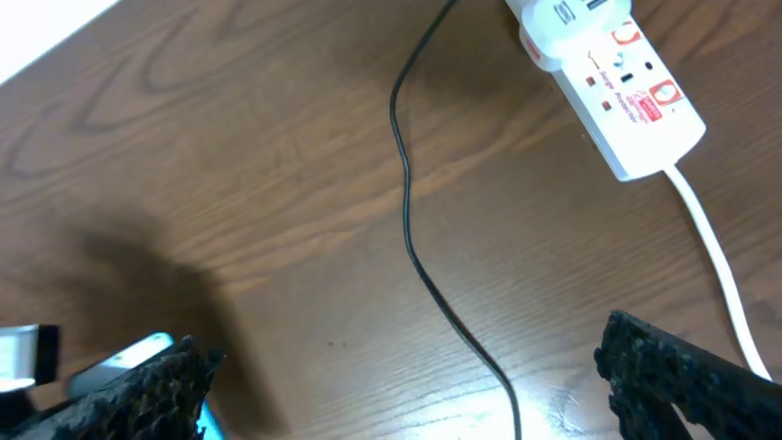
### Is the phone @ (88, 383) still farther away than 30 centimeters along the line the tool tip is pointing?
No.

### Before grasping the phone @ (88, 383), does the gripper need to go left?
Yes.

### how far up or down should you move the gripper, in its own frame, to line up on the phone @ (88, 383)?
15.3 centimeters down.

